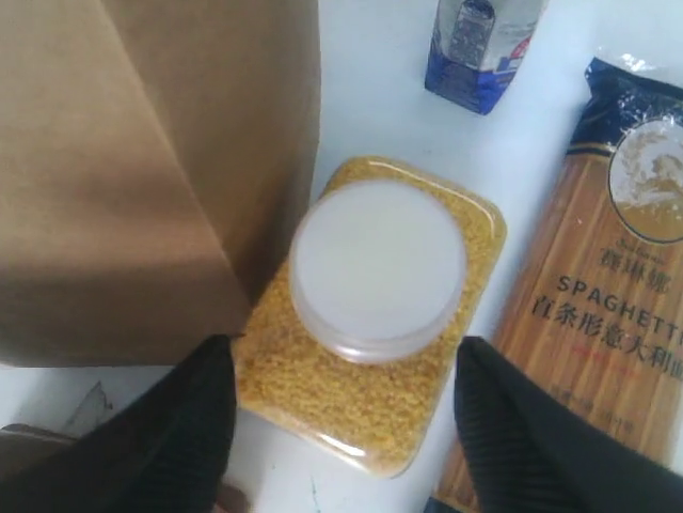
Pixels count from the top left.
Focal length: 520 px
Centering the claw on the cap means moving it 0.007 metres right and 0.023 metres up.
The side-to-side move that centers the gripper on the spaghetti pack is 0.118 metres right.
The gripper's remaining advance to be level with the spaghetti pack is 0.111 metres.
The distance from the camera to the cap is 0.117 metres.
